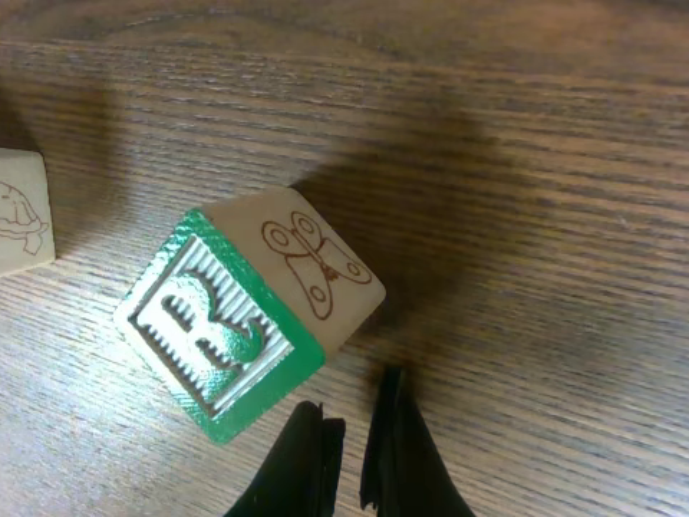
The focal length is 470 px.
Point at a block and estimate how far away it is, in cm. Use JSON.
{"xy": [253, 295], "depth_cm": 6.7}
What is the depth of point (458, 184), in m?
0.082
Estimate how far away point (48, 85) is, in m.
0.113
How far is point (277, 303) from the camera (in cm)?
6.6
